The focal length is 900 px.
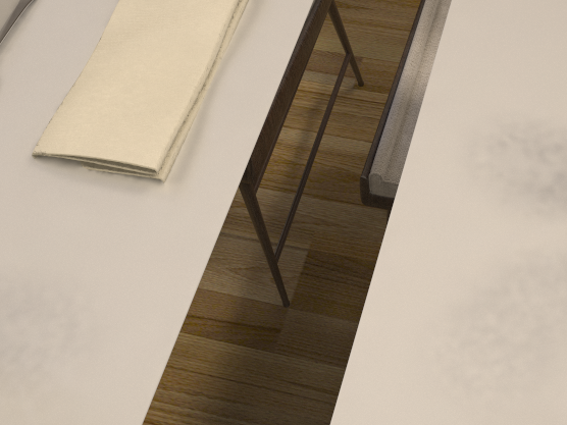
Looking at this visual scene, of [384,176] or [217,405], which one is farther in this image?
[217,405]

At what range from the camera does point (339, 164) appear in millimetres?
1818

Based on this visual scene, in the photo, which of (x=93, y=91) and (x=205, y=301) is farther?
(x=205, y=301)

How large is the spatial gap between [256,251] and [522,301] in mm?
990

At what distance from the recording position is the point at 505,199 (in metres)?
0.84

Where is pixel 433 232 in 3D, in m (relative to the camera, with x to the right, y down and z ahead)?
(0.14, 0.02, 0.83)

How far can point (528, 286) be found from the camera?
78 cm

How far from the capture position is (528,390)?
73cm

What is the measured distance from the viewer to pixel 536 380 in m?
0.74

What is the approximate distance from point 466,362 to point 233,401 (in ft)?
2.88

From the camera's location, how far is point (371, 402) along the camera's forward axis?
0.75 metres

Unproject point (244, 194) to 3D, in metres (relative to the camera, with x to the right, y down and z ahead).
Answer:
(-0.06, -0.03, 1.38)

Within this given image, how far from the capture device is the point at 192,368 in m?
1.62

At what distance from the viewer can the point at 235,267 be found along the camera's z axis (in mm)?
1720

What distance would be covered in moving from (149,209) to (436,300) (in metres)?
0.29

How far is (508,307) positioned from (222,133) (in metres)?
0.34

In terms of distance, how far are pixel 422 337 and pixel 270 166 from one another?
3.59 ft

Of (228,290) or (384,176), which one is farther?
(228,290)

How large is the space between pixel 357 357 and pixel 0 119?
0.46 metres

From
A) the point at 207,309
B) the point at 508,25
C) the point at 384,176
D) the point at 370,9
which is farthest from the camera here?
the point at 370,9

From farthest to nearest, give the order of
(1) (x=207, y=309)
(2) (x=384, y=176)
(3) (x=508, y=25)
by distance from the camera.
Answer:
(1) (x=207, y=309), (2) (x=384, y=176), (3) (x=508, y=25)

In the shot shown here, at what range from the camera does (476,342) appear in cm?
76

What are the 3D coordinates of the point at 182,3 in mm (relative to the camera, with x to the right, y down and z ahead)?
(-111, -229, 998)
